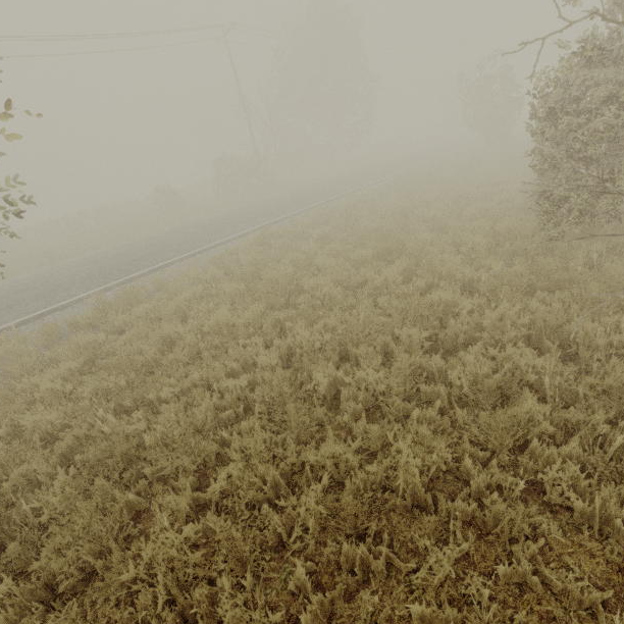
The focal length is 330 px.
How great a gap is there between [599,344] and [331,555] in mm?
3965

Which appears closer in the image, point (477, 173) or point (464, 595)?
point (464, 595)

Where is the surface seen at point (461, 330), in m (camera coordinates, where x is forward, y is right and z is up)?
(5.23, 2.40, -0.30)

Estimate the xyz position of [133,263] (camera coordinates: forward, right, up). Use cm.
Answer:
(1286, -705, 190)

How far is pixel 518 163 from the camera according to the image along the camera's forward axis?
54.4ft

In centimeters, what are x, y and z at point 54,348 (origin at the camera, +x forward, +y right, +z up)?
(758, -599, -84)

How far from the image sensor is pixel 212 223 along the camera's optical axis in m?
17.4

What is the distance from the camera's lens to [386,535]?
9.12 ft

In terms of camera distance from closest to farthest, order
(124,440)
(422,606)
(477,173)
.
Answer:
(422,606), (124,440), (477,173)

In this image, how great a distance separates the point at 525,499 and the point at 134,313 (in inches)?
314

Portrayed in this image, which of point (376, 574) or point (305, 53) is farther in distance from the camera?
point (305, 53)

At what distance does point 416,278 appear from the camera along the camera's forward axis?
703cm

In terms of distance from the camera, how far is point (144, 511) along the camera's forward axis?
12.1ft

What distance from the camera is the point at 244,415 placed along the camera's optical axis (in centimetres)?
475

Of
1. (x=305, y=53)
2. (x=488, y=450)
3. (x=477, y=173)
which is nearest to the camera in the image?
(x=488, y=450)

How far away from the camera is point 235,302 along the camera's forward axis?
8346 mm

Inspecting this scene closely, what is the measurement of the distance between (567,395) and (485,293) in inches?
91.0

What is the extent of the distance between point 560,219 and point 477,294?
3.38 m

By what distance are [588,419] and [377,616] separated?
2957 mm

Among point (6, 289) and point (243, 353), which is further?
point (6, 289)

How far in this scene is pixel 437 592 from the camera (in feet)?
8.47
